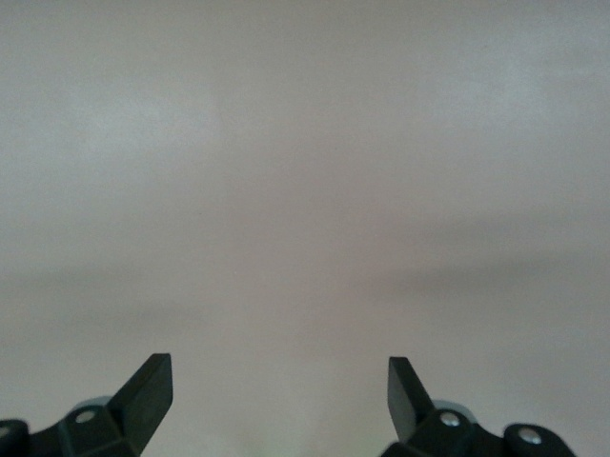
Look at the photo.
camera to the spot at pixel x=143, y=301 distance pls
Answer: Approximately 0.575 m
What's the depth of the spot at pixel x=243, y=88 in this frame?
Answer: Approximately 0.512 m
Quick check: how far is the spot at pixel x=581, y=303 from the spot at pixel x=243, y=88?
Answer: Approximately 0.602 m
Say whether the spot at pixel x=56, y=197 is located less than 0.4 m from the camera that shot this. Reply YES or NO.
Answer: NO
Depth reading at the spot at pixel x=15, y=347?
Answer: Approximately 0.593 m
please estimate depth for the spot at pixel x=546, y=89
Answer: Approximately 0.507 m
dist the spot at pixel x=56, y=197 to the spot at pixel x=15, y=347?
Answer: Approximately 0.265 m
